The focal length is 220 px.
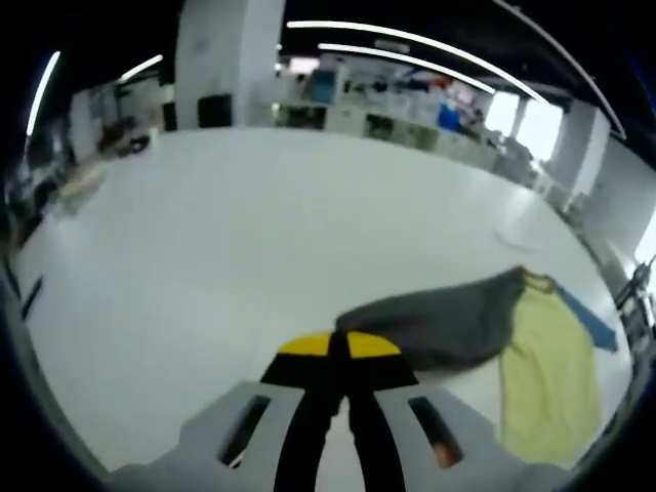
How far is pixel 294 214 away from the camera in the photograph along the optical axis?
1.265 feet

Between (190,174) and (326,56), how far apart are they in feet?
26.795

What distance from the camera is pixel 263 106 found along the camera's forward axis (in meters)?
2.385

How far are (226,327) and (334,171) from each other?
1.480 feet

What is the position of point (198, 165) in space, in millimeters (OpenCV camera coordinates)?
(-409, -220, 523)

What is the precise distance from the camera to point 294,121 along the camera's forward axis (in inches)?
146.60

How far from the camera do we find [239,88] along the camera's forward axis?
1791 millimetres

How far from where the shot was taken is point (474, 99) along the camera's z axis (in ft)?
11.611

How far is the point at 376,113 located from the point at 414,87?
4582mm

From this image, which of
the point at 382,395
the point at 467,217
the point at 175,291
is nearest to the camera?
the point at 382,395

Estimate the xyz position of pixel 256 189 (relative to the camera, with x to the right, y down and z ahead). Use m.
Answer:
(-0.173, -0.110, 0.441)

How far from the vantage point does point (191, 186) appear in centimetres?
43.3

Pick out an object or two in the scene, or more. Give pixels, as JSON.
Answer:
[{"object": "shirt", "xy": [548, 384]}, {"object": "grey sleeve", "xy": [435, 327]}]

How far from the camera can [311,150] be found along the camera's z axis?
665 mm

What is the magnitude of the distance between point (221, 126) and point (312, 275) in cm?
231.9

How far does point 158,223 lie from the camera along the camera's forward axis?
319 mm

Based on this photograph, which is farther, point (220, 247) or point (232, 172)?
point (232, 172)

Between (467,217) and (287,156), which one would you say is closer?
(467,217)
